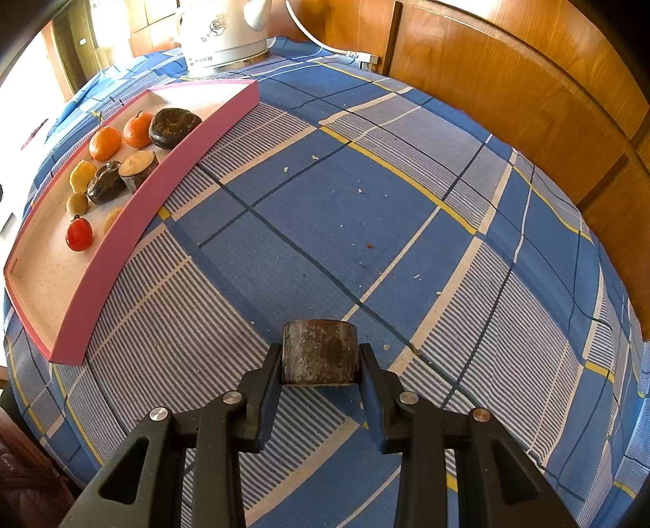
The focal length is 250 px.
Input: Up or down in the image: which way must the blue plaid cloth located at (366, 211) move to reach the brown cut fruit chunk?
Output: down
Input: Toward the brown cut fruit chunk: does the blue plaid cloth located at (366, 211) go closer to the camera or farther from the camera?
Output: closer
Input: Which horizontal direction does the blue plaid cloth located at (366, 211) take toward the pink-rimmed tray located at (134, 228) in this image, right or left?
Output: left
